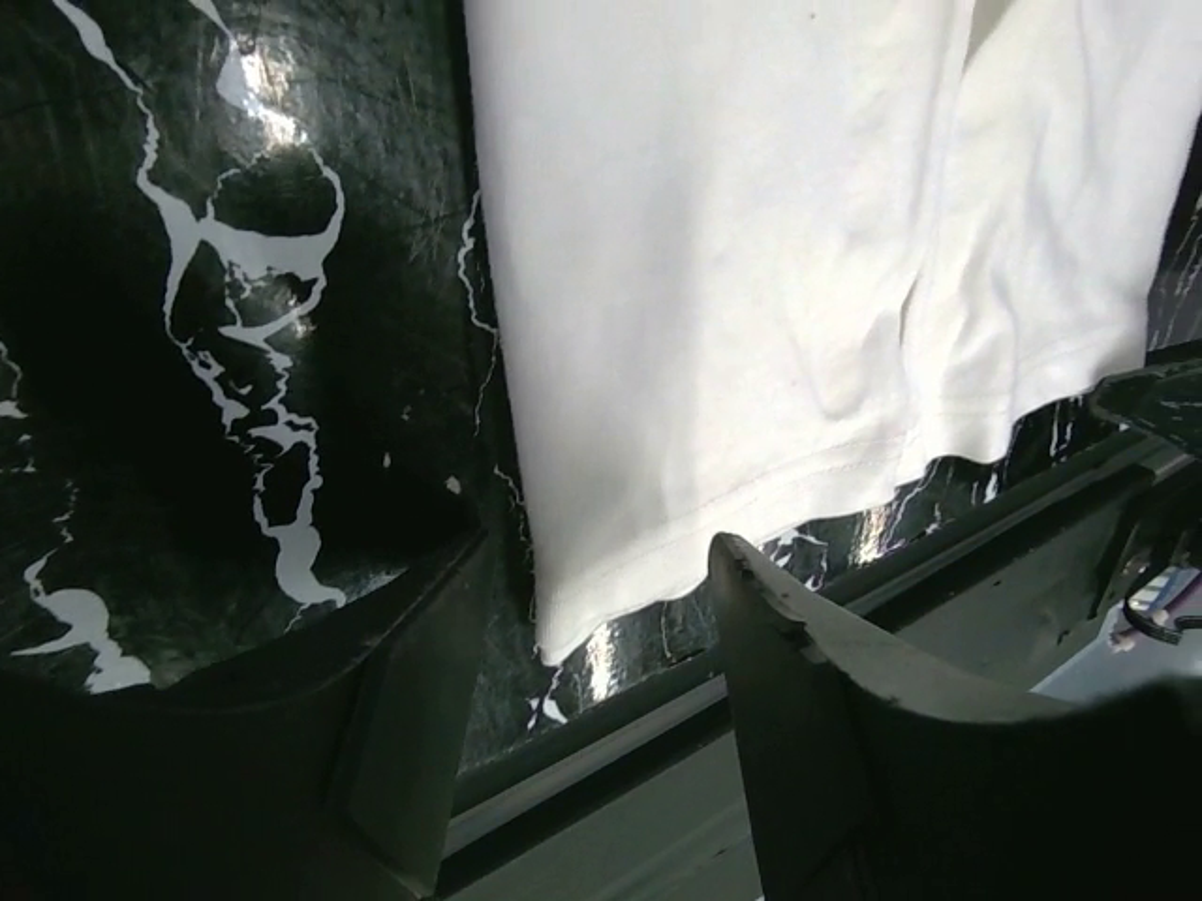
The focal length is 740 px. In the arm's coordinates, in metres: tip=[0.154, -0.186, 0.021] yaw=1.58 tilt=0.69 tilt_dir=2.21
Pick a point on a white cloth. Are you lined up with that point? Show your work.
White cloth: at (802, 252)
Going straight down, the gripper lands at: (580, 539)
Error right in the image ~ 0.058 m
Error up in the image ~ 0.052 m
Image right, in the arm's axes = (cos(yaw), sin(yaw)) = (cos(1.58), sin(1.58)) = (-0.009, 1.000)
Image up, in the arm's axes = (-sin(yaw), cos(yaw)) = (-1.000, -0.009)
Move = error right * image right + error up * image up = 0.058 * (-0.009, 1.000) + 0.052 * (-1.000, -0.009) = (-0.053, 0.058) m
New position = tip + move = (0.154, -0.186) + (-0.053, 0.058) = (0.101, -0.128) m
Length of the move = sqrt((-0.053)**2 + 0.058**2) = 0.079 m
Lined up (within 0.02 m)? 0.079 >= 0.02, so no
